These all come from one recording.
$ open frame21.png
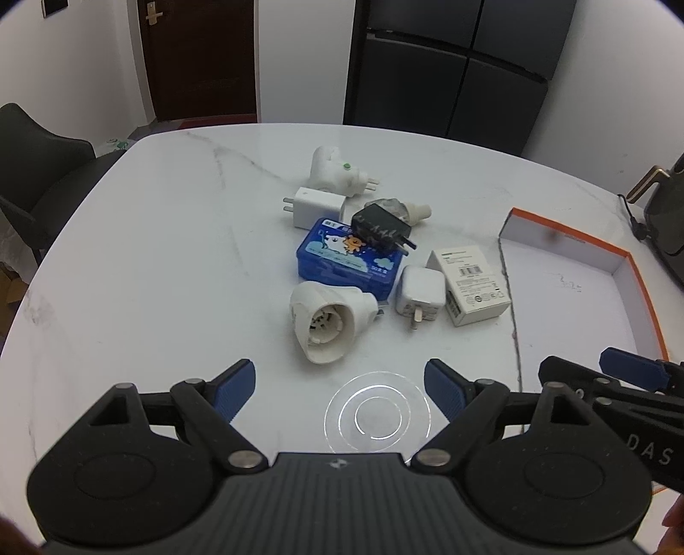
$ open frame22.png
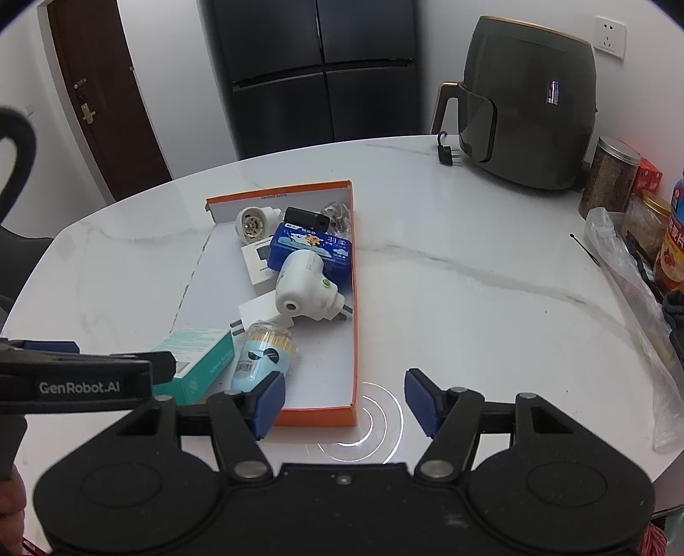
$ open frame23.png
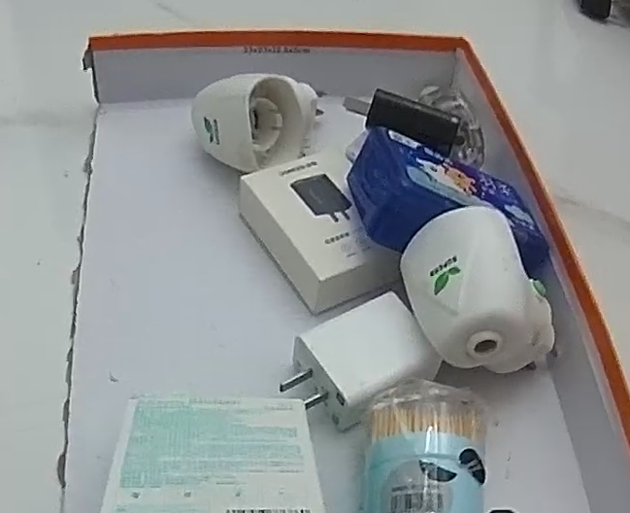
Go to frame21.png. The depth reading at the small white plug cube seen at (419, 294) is 26.9 centimetres.
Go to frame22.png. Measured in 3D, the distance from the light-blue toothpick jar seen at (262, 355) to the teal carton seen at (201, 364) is 5.5 centimetres.
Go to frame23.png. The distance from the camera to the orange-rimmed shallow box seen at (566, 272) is 32.2 centimetres.
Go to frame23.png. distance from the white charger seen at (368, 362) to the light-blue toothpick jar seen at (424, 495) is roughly 7.0 centimetres
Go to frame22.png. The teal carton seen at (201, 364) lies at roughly 25.1 centimetres from the camera.
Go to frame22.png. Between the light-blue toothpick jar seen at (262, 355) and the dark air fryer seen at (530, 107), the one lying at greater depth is the dark air fryer.
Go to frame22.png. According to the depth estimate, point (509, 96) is 37.4 centimetres from the camera.
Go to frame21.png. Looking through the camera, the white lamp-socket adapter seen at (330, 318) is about 24.4 centimetres away.
